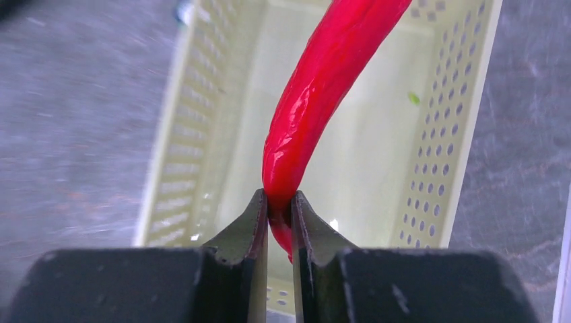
i need the depth for the spot at <268, 172>
(in cm) Round it.
About 13 cm
How far into the scene is the spot at <122, 225>, counting from the camera, in cm? Round it.
About 29 cm
For this image, determine the depth of the spot at <559, 143>. (in cm) Round it.
About 27 cm
depth from camera for the spot at <120, 184>
(in cm) Round it.
About 29 cm
